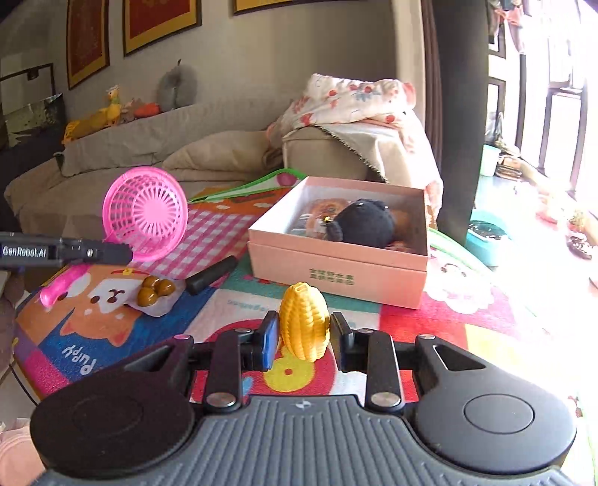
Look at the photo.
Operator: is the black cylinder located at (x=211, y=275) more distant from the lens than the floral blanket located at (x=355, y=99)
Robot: no
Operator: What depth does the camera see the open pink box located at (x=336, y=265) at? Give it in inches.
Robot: roughly 11.5in
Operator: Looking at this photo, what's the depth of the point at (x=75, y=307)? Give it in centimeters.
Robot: roughly 29.4cm
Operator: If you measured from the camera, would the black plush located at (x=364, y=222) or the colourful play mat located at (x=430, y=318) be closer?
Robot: the colourful play mat
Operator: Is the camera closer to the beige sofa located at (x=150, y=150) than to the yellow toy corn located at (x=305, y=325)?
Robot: no
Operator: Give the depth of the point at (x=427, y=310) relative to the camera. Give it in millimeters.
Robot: roughly 283mm
